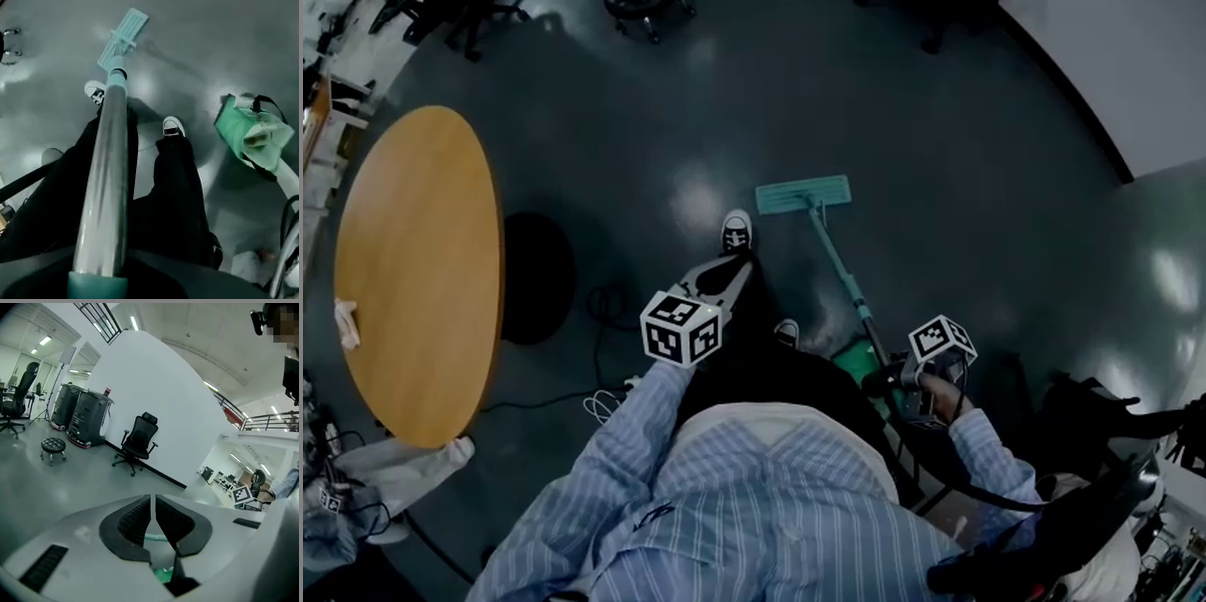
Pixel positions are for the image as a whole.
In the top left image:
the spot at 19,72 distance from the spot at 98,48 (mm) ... 946
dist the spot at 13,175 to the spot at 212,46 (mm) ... 3079
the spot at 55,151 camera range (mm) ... 1211
